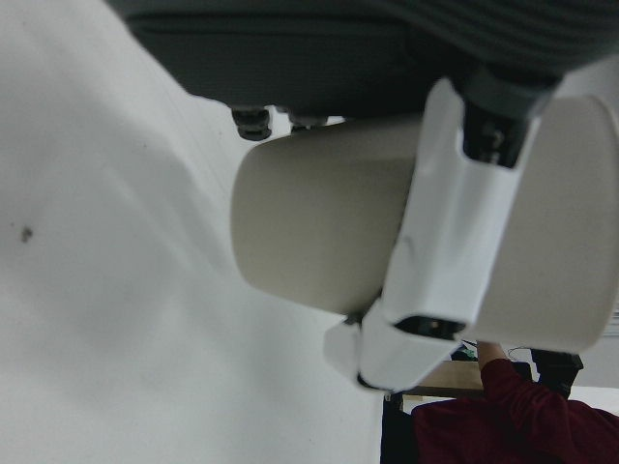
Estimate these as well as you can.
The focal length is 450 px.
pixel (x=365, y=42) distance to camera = 7.8cm
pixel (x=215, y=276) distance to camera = 33.2cm
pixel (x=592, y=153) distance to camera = 9.4cm
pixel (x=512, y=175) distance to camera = 7.7cm
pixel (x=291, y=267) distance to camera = 11.8cm
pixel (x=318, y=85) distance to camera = 9.4cm
